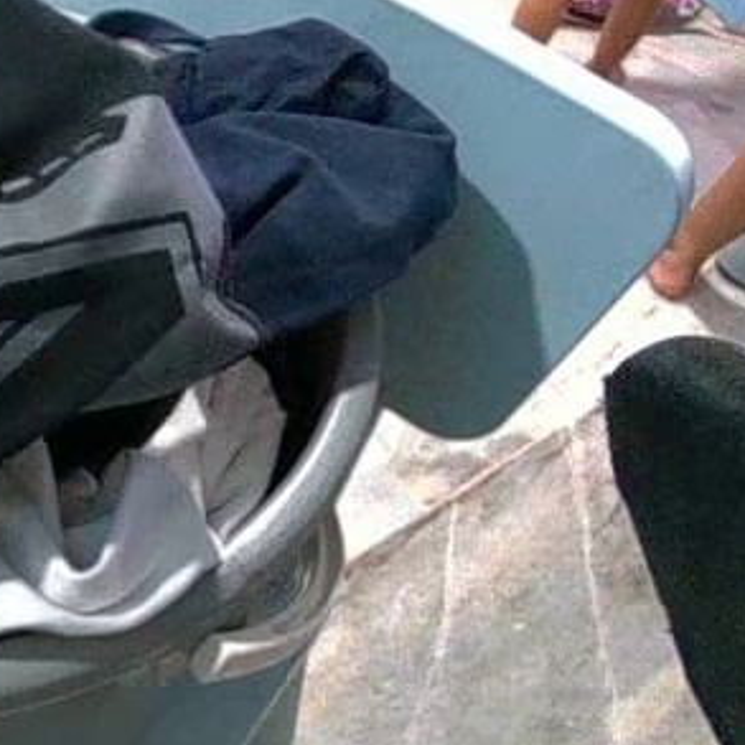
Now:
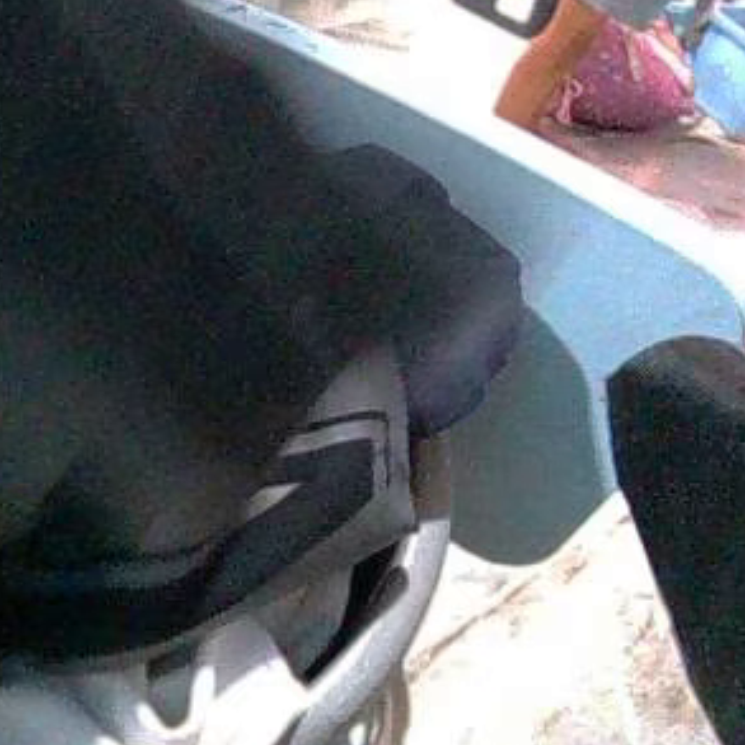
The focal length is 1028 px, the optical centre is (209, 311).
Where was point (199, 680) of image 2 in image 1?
[113, 527]
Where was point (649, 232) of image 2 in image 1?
[589, 107]
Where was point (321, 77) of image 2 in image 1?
out of view
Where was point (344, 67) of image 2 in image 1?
out of view
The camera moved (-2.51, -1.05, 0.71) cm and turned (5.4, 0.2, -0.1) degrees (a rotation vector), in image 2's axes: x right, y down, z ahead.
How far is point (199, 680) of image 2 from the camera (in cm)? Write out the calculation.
Match in image 1: (113, 527)
Lens distortion: small
With the camera's turn undone = (113, 527) rotated by (-5.4, -0.2, 0.1) degrees = (106, 630)
Disparity in x = 106 − 199 = -93 px
Pixels from centre = 106 − 209 = -103 px
Depth = (focal length × move right − pixels from centre × move ahead) / disparity = (1028 × (-2.51) − (-103) × 0.71) / (-93) = (-2580.28 − (-73.13)) / (-93) = -2507.15 / (-93) = 27.0 cm
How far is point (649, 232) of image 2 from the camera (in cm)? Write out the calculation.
Match in image 1: (589, 107)
Lens distortion: small
With the camera's turn undone = (589, 107) rotated by (-5.4, -0.2, 0.1) degrees = (580, 207)
Disparity in x = 580 − 649 = -69 px
Pixels from centre = 580 − 209 = 371 px
Depth = (focal length × move right − pixels from centre × move ahead) / disparity = (1028 × (-2.51) − 371 × 0.71) / (-69) = (-2580.28 − 263.41) / (-69) = -2843.69 / (-69) = 41.2 cm
